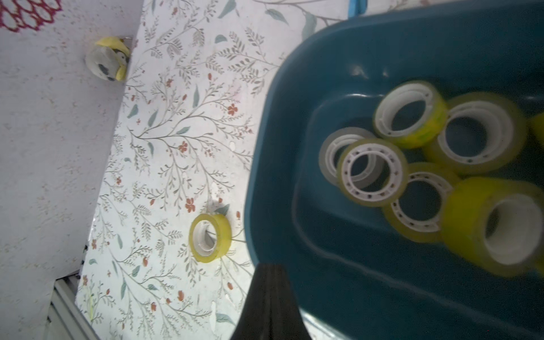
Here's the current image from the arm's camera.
What's the left-right and up-down distance between where the gripper is pointing and the tape near <412, 137>? Round it. Answer: 4 inches right, 2 inches up
How far in the gripper's pointing direction does the tape near <412, 137> lie beyond the fingertips? Round it. Answer: 2 inches
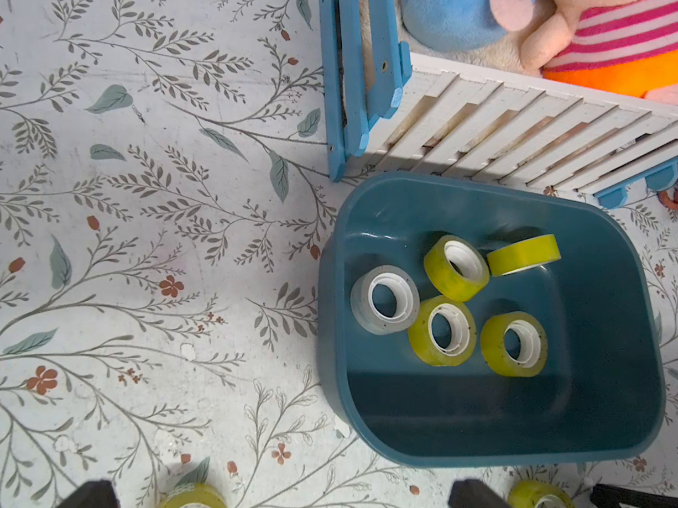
What's the left-right and up-down distance between where the gripper is pointing and the small plush near <467, 1>? Round it. Answer: 4 inches right, 5 inches up
How far in the gripper's pointing direction does the small plush near <467, 1> lie beyond the fingertips? Round it. Answer: 9 inches
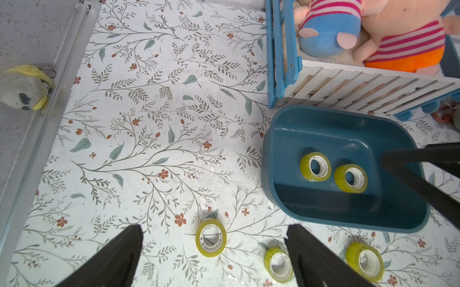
What's the left-right and up-down distance between where the gripper is pointing and the small plush near <32, 80>? Round it. Answer: 13 inches left, 2 inches up
How far in the gripper's pointing direction does the roll near <315, 156> lie beyond the fingertips? Round it. Answer: 7 inches
